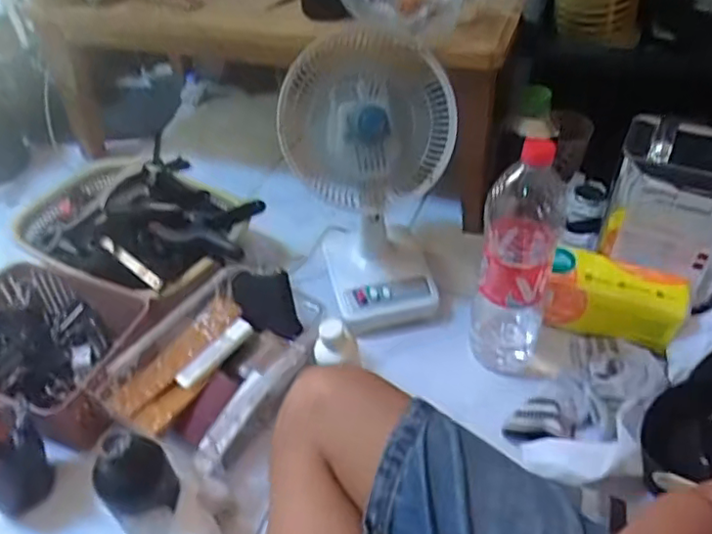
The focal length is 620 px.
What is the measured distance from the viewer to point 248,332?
74.1cm

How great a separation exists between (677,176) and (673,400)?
264mm

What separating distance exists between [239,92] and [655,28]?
786 mm

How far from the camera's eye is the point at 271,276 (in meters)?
0.76

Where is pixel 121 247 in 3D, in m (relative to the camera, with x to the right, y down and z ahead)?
(-0.331, -0.027, 0.870)

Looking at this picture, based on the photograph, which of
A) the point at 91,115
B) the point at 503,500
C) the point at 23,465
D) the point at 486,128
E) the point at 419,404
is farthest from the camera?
the point at 91,115

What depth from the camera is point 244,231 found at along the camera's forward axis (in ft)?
3.06

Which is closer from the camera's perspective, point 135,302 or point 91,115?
point 135,302

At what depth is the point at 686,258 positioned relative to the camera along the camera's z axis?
0.78 m

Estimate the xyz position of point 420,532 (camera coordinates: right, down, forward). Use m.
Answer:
(0.051, 0.210, 0.487)

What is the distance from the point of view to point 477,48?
81.1cm

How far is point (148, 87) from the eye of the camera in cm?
134.4

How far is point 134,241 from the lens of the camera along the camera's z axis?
2.909 ft

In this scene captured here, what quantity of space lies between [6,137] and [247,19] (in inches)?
21.14

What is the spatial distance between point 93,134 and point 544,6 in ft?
3.04

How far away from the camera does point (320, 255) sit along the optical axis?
0.95m

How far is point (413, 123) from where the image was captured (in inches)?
30.56

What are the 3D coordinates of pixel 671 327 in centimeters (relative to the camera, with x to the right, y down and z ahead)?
(38.6, 7.4, 75.3)

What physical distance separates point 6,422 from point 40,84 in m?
0.68

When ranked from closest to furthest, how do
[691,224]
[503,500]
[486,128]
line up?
[503,500] → [691,224] → [486,128]

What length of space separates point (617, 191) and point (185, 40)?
661mm

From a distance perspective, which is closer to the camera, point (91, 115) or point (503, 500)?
point (503, 500)
